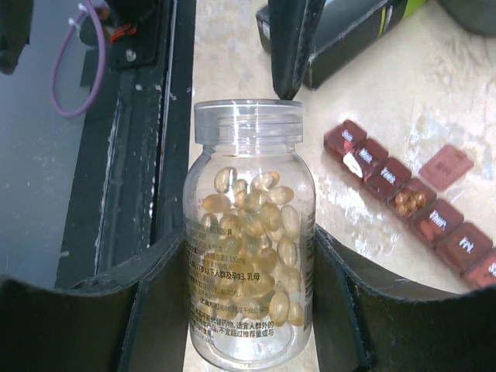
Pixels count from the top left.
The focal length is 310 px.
| remaining fingertip advance to the dark box at pixel [352, 23] | 25 cm. |
| the dark box at pixel [352, 23] left-right relation to gripper | Right. |
| fingertip distance (the bottle at pixel [249, 198]) | 5 cm. |
